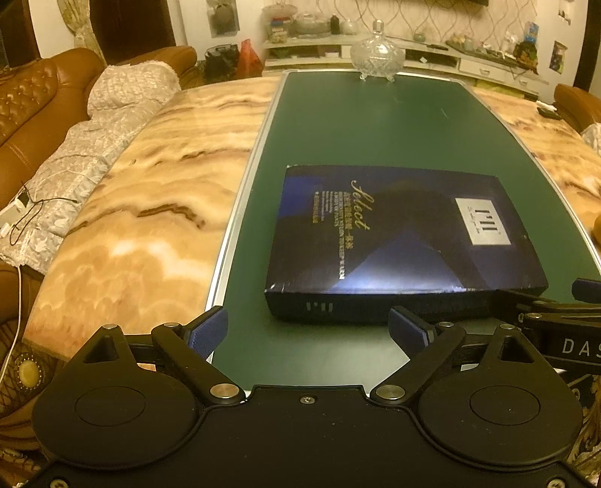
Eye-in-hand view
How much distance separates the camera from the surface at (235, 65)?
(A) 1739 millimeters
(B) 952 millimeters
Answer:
A
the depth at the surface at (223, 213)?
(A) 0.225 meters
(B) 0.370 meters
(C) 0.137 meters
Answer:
B
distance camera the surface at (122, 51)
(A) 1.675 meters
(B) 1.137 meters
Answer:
A
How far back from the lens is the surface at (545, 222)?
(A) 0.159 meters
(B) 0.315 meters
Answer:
B
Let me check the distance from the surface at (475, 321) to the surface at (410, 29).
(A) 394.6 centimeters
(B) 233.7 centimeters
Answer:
B
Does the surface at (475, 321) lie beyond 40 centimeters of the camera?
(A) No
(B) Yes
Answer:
A
